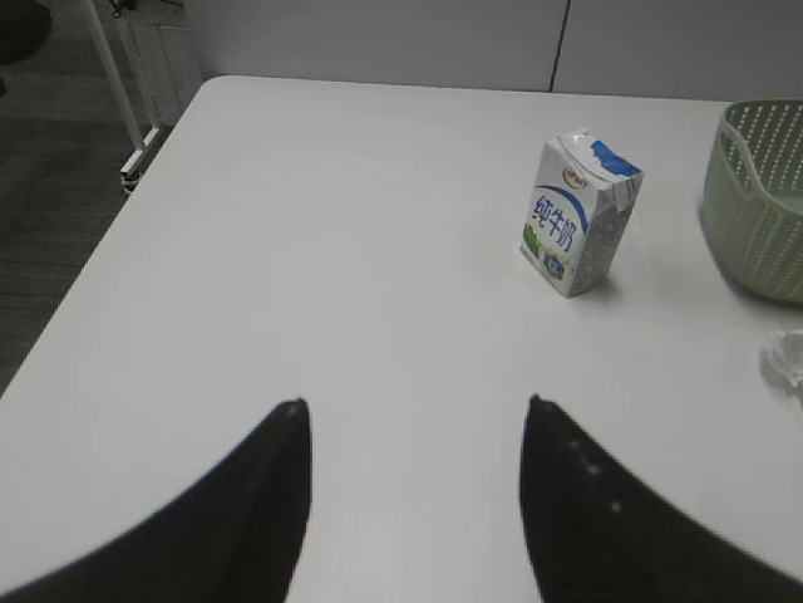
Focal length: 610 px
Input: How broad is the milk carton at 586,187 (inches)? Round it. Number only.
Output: 3
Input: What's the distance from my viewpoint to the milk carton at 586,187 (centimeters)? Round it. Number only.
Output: 42
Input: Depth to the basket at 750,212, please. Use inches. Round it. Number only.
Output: 17
